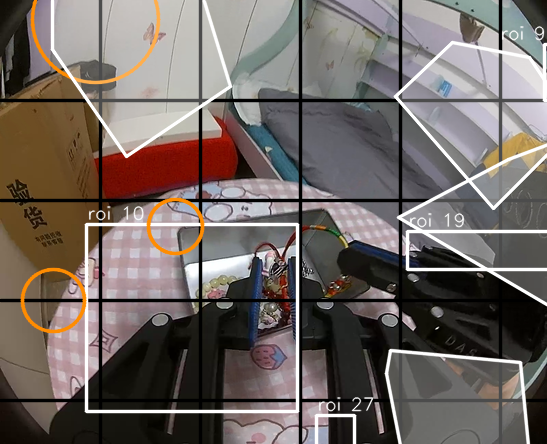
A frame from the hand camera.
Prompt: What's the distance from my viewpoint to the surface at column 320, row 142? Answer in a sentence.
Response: The distance between the camera and the surface at column 320, row 142 comes out to 36.8 inches.

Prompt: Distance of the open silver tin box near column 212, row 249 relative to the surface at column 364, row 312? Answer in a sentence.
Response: The Euclidean distance from the surface at column 364, row 312 to the open silver tin box near column 212, row 249 measures 7.3 inches.

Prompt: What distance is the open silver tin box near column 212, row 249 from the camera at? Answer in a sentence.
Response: Along the camera's viewing axis, the open silver tin box near column 212, row 249 is 7.6 inches out.

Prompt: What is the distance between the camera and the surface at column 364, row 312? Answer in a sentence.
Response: Along the camera's viewing axis, the surface at column 364, row 312 is 8.4 inches out.

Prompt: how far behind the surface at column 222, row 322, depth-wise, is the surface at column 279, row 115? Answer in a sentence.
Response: Seen from the camera, the surface at column 279, row 115 lies further off than the surface at column 222, row 322 by about 36.8 inches.

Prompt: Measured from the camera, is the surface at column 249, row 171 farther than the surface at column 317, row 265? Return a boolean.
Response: True

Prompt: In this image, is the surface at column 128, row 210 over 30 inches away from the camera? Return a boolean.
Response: True

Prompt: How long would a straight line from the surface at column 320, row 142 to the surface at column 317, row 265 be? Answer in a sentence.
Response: The vector from the surface at column 320, row 142 to the surface at column 317, row 265 has a length of 32.0 inches.

